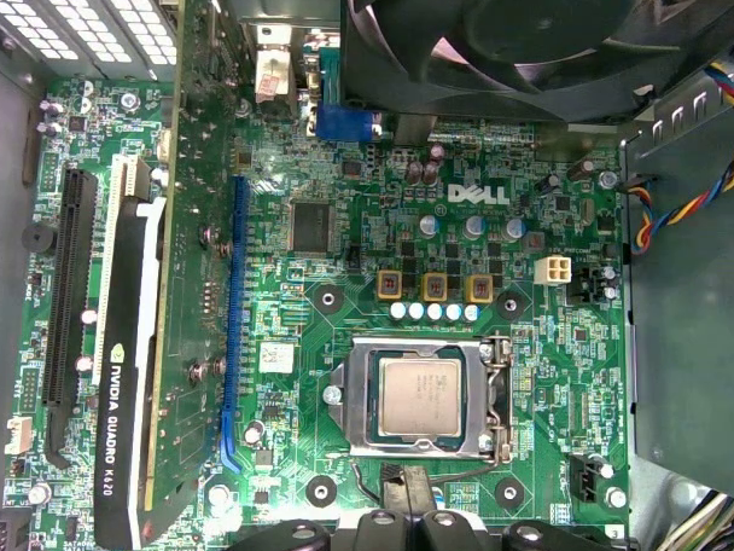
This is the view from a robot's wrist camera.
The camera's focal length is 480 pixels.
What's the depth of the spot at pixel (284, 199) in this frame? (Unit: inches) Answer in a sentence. The range from the camera to the spot at pixel (284, 199) is 7.8 inches.
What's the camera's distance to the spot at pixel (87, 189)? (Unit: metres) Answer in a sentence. The spot at pixel (87, 189) has a depth from the camera of 0.185 metres.
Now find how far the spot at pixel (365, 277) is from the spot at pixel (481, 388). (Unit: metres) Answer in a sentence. The distance from the spot at pixel (481, 388) to the spot at pixel (365, 277) is 0.064 metres.
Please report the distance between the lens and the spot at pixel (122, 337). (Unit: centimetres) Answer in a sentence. From where the picture was taken, the spot at pixel (122, 337) is about 11.8 centimetres away.
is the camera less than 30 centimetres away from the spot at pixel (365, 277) yes
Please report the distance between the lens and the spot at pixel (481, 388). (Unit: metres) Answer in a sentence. The distance from the camera to the spot at pixel (481, 388) is 0.188 metres.
